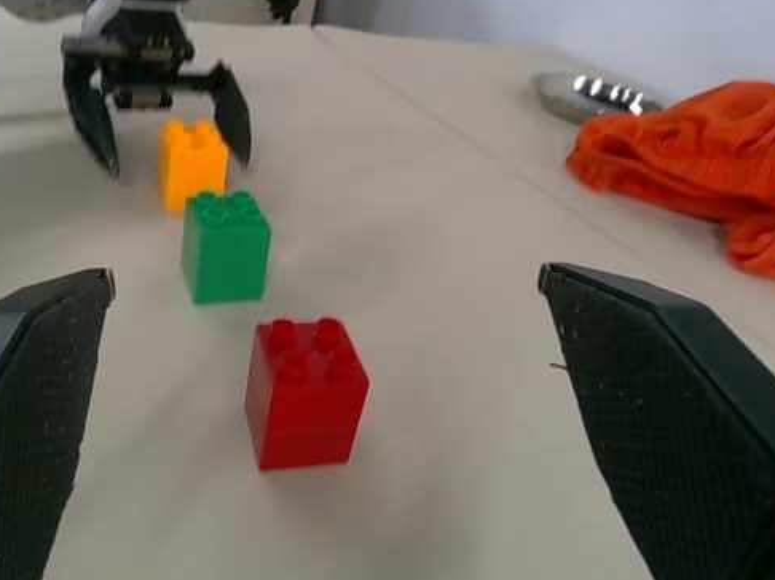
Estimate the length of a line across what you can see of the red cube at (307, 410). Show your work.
Actual span ≈ 4.8 cm
Endpoints: (304, 323), (309, 466)
Span in the image = √((309 − 304)² + (466 − 323)²) = 143 px
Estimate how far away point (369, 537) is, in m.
0.191
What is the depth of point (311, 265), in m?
0.321
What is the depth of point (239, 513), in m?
0.192
